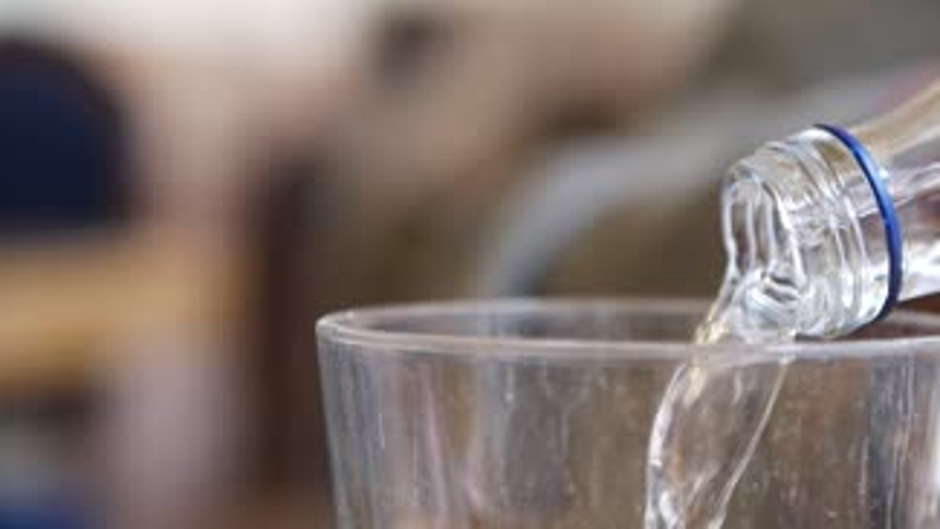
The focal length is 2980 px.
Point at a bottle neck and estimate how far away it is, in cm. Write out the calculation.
Position in the image: (811, 235)
Opposite edges: (796, 134), (828, 333)
Span in pixels = √((828 − 796)² + (333 − 134)²) = 202 px
Physical span ≈ 2.8 cm
Depth = focal length × physical span ÷ span in pixels = 2980 × 2.8 ÷ 202 = 41.3 cm
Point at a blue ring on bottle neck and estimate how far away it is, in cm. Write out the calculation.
Position in the image: (883, 215)
Opposite edges: (848, 131), (898, 302)
Span in pixels = √((898 − 848)² + (302 − 131)²) = 178 px
Physical span ≈ 2.4 cm
Depth = focal length × physical span ÷ span in pixels = 2980 × 2.4 ÷ 178 = 40.2 cm
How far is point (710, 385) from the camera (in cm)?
38.7
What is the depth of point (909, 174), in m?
0.421
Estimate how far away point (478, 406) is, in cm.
39.7
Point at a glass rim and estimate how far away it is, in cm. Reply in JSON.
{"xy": [611, 351], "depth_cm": 38.1}
